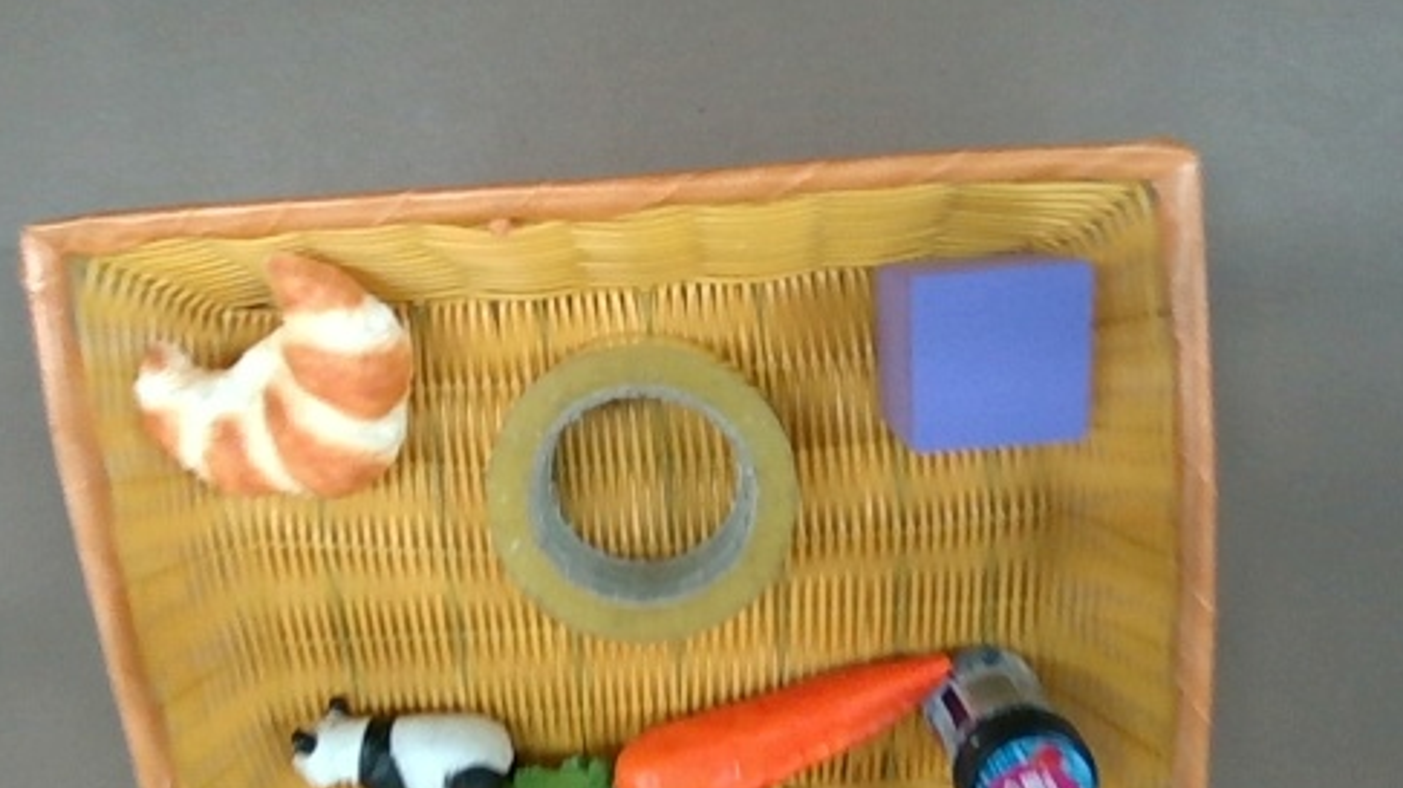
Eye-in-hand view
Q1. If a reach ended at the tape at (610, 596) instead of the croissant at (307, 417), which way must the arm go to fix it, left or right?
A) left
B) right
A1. A

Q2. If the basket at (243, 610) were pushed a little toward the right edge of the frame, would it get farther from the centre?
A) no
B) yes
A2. A

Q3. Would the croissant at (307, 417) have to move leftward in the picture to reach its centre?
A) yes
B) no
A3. B

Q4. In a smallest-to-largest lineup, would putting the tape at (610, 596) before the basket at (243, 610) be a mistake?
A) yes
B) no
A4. B

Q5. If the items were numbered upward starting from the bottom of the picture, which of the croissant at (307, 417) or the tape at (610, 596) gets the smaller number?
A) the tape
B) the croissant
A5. A

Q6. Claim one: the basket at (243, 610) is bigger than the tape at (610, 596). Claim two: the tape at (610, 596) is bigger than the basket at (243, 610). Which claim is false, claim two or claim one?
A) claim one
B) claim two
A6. B

